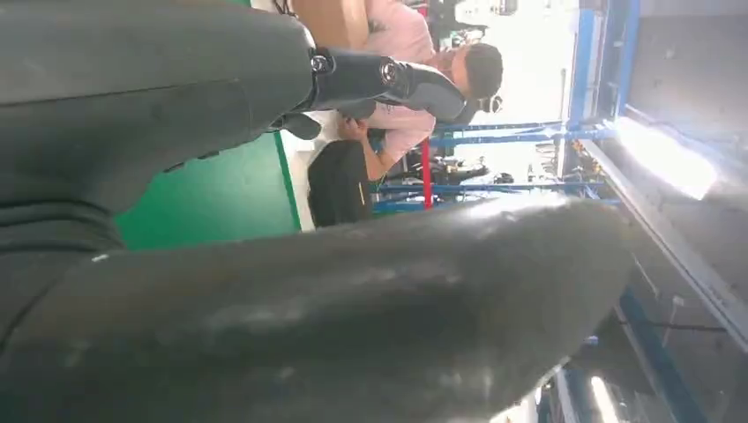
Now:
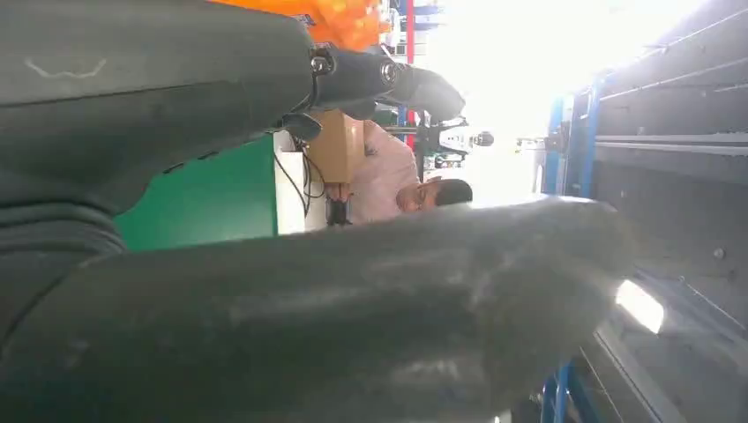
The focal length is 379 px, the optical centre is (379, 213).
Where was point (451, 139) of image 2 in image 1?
[468, 12]
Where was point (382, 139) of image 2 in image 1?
[387, 7]
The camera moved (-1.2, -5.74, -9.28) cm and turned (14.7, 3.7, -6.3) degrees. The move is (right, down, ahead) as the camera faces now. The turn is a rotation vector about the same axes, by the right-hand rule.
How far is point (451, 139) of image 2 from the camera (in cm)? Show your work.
Match in image 1: (468, 12)
Lens distortion: small
Corrected for the turn = (468, 12) rotated by (-14.7, -3.7, 6.3) degrees = (450, 134)
Shift in y = 134 - 139 = -5 px, too small to triangulate
Depth by eye: about 440.2 cm
